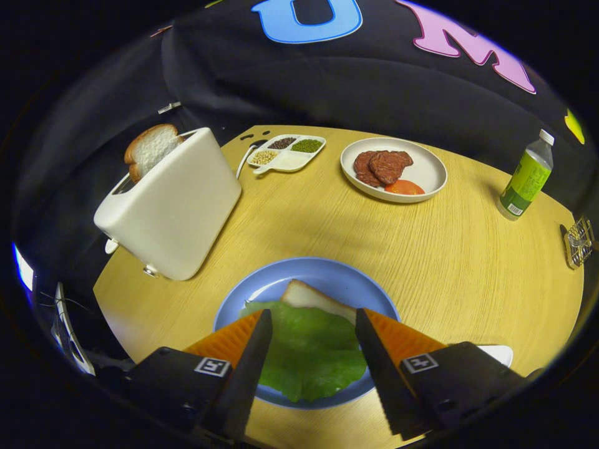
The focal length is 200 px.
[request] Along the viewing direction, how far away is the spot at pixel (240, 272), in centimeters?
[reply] About 26.8 cm.
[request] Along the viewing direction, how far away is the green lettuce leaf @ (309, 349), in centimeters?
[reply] About 15.5 cm.
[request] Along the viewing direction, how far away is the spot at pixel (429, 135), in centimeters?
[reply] About 41.3 cm.
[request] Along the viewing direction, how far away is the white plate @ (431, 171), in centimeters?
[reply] About 33.1 cm.
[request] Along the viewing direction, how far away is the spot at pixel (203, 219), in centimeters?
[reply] About 27.7 cm.
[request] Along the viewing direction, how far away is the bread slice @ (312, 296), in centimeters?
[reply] About 20.0 cm.
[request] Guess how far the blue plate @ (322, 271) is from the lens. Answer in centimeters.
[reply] About 23.1 cm.
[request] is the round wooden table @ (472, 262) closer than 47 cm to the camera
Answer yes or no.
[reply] Yes.
